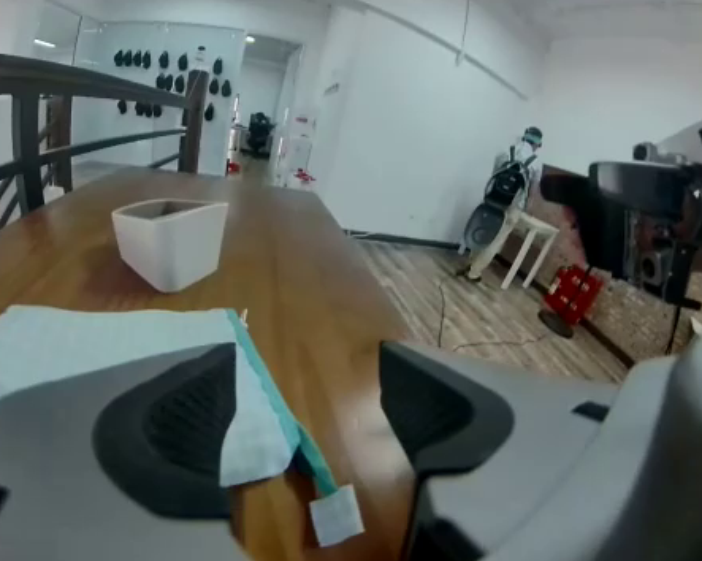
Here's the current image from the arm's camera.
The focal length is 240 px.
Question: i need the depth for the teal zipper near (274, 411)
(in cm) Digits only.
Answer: 14.8

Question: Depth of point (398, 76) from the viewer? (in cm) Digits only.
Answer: 159.8

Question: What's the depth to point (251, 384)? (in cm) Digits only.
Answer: 15.5

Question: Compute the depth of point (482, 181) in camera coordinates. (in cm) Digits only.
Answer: 257.3

